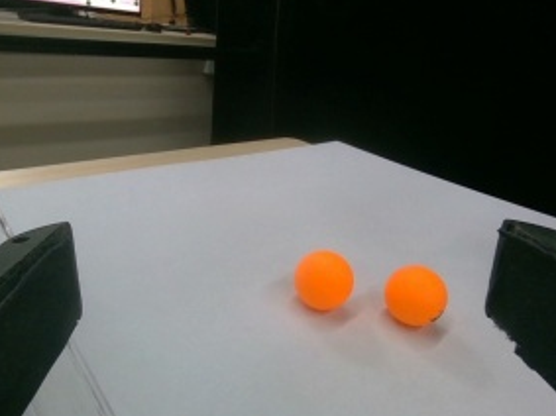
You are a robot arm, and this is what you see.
Q1. what depth is the spot at (130, 399) at
I need it in mm. Format: JSON
A1. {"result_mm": 203}

Q2. Tell me the distance between the spot at (130, 399) and the spot at (250, 307). I need it in mm. Format: JSON
A2. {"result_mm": 103}

Q3. I need to know: is the spot at (250, 307) nearer the camera than the spot at (166, 195) is? Format: JSON
A3. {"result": true}

Q4. Estimate the camera's range to the spot at (331, 205). I need it in mm. Format: JSON
A4. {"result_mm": 473}

